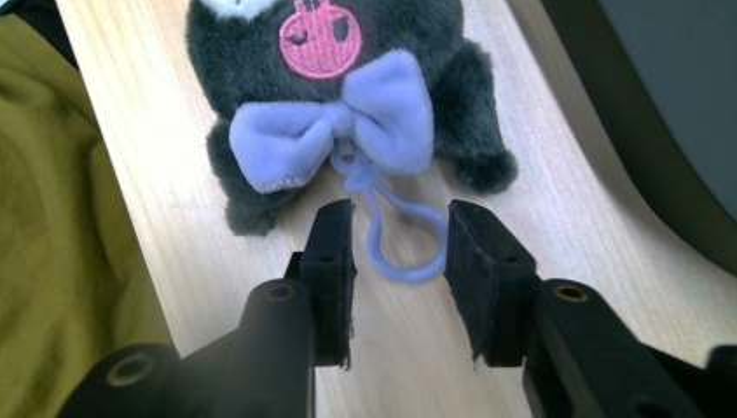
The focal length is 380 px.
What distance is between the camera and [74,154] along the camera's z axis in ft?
0.677

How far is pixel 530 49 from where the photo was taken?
12.1 centimetres

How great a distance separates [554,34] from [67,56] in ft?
0.928

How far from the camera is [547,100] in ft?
0.394

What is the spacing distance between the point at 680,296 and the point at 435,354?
3.00 inches

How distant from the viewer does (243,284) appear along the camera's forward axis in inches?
5.56

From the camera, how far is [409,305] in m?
0.130

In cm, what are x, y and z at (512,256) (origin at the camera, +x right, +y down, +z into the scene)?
(2.8, 0.9, 7.3)

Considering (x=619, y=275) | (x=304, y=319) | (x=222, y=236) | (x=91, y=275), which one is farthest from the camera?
(x=91, y=275)

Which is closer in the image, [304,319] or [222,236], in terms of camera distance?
[304,319]

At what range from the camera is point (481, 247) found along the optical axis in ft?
0.255

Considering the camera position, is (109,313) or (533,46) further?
(109,313)

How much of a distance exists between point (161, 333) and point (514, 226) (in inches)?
7.90

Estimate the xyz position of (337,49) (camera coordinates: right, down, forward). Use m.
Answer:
(-0.008, -0.040, 0.096)

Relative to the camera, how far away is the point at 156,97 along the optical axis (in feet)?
0.481

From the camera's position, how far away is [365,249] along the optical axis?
132 mm

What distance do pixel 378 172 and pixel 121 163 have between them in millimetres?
104

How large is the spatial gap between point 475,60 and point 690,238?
81 mm

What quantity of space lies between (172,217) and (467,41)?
0.400ft

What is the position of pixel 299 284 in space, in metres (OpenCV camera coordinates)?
(-0.013, 0.014, 0.070)

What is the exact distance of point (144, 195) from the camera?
0.148 m

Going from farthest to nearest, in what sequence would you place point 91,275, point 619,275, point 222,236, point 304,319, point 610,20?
point 91,275
point 222,236
point 619,275
point 610,20
point 304,319

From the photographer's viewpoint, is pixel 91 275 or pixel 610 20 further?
pixel 91 275
